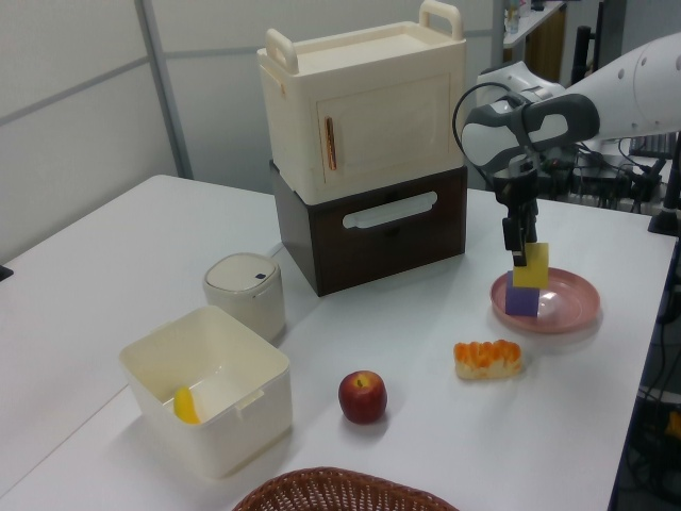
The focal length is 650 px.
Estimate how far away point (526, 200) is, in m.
1.110
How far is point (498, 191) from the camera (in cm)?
112.7
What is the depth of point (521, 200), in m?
1.110
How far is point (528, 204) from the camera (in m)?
1.157
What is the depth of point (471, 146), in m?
0.966
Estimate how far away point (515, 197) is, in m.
1.109
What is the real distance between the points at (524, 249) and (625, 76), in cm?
43.3
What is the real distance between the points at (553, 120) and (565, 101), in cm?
3.0
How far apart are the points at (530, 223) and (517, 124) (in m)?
0.367
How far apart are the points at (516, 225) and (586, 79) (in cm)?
34.0
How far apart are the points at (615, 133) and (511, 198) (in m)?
0.327
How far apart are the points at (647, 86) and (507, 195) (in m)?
0.408
